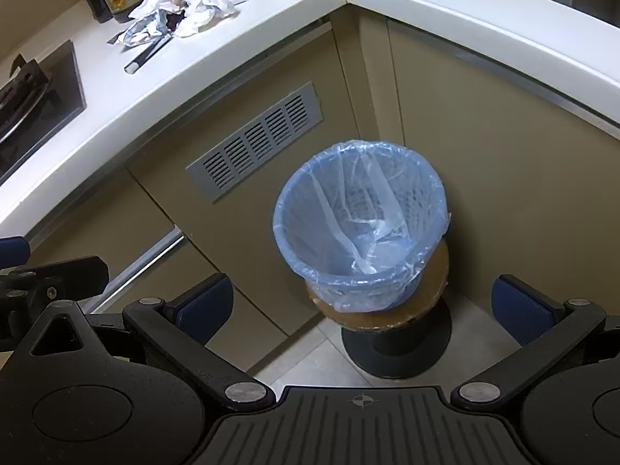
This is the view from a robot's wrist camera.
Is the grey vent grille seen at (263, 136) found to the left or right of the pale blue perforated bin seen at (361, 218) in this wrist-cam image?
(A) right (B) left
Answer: B
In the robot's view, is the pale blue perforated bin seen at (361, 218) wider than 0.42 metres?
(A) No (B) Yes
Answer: A
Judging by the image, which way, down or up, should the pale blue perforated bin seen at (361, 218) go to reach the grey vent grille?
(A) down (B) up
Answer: B
